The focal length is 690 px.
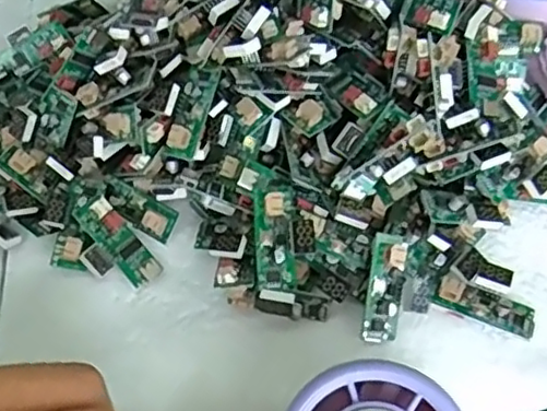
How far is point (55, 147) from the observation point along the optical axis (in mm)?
286

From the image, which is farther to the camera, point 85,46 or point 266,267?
point 85,46

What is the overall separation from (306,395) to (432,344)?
0.250 feet

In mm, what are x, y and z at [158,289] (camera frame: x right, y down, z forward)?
(-45, 33, 273)

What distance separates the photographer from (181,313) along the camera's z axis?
266 millimetres

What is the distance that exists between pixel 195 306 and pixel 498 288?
0.373 ft

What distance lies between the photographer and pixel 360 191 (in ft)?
0.871

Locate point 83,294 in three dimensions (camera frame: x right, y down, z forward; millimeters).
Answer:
(-75, 35, 272)

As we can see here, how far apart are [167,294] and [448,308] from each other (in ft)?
0.354

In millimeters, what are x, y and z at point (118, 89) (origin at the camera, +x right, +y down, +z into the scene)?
(-61, -46, 273)

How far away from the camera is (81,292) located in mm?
272

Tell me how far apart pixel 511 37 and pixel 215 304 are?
0.168m

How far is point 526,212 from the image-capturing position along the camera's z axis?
283 millimetres

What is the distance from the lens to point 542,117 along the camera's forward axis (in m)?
0.294

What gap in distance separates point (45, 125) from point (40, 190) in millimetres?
27

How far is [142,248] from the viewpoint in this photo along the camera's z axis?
274 millimetres

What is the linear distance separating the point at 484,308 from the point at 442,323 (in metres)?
0.016

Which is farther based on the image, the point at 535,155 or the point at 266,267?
the point at 535,155

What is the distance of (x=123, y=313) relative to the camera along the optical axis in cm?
26.9

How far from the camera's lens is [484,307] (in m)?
0.257
